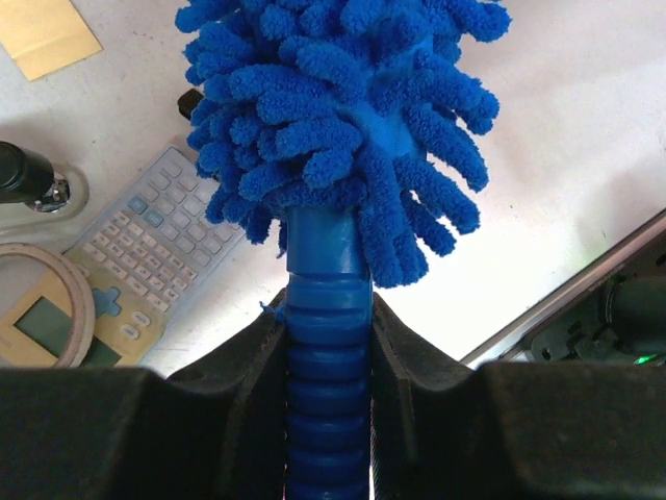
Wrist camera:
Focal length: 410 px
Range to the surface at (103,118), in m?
0.274
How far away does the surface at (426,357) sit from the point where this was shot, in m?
0.086
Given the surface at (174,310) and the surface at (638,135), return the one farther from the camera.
surface at (638,135)
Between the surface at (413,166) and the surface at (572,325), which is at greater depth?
surface at (572,325)
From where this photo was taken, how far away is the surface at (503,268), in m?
0.330
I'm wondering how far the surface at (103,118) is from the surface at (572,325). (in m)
0.385
